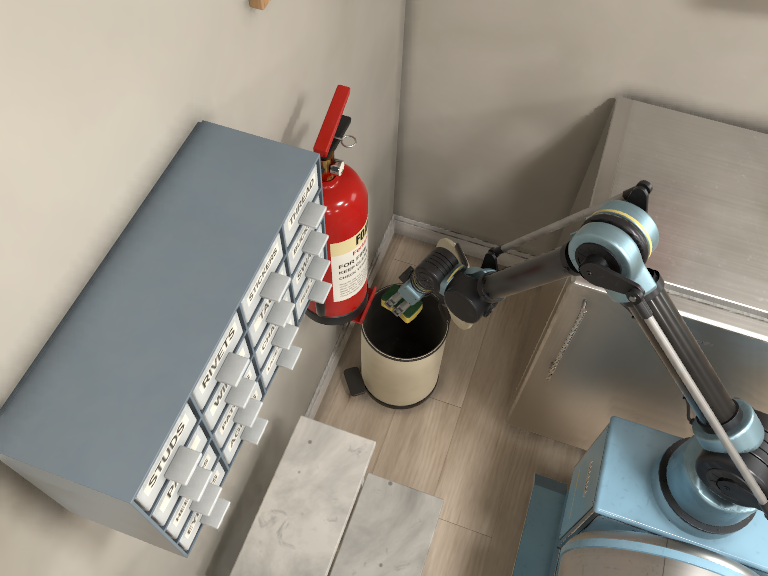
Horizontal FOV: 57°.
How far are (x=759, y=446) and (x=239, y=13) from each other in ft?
3.641

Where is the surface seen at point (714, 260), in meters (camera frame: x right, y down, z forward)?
(0.697, -0.058, 1.493)

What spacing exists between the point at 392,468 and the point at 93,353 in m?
1.482

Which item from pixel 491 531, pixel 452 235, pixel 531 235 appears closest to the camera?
pixel 531 235

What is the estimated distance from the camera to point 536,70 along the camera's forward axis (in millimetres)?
1797

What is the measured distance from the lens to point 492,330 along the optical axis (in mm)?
2360

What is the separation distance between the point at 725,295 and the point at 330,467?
0.918 m

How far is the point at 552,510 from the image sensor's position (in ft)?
6.235

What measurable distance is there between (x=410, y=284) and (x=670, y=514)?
0.733 m

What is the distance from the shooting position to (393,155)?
219.2 centimetres

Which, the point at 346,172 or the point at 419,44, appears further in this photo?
the point at 419,44

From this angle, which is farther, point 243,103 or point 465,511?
point 465,511

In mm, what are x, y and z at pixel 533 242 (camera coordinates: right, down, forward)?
(498, -151, 2356)

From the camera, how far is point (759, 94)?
1641 millimetres

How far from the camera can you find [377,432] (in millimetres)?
2162

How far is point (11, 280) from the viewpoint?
0.664 m

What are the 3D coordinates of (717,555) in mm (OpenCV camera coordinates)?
(631, 506, 1340)

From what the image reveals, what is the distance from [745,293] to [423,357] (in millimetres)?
806

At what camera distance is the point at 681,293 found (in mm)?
1467

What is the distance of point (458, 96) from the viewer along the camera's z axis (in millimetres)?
1954

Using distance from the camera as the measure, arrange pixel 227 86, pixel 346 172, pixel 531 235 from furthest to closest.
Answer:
pixel 531 235 > pixel 346 172 > pixel 227 86

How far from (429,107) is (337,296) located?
84.9cm
